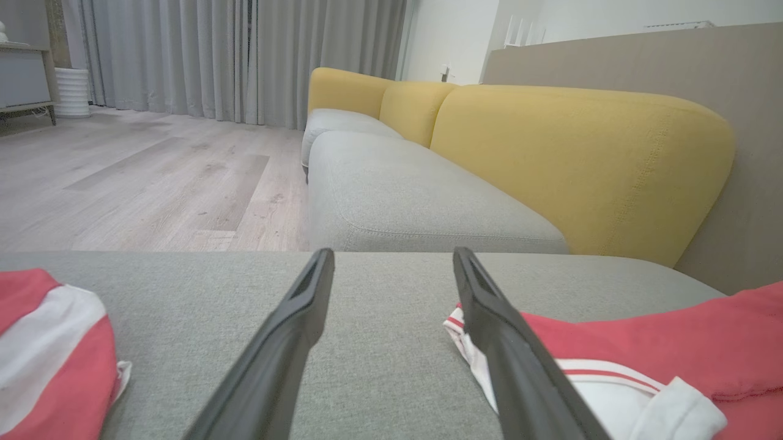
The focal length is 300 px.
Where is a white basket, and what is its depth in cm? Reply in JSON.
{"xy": [71, 107], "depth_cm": 213.0}
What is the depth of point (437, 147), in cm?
151.6
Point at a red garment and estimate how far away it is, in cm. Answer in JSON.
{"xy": [711, 343], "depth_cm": 26.6}
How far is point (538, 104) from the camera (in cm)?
89.6
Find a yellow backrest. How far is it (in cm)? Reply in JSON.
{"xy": [613, 159], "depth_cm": 65.4}
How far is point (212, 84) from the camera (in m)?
2.962
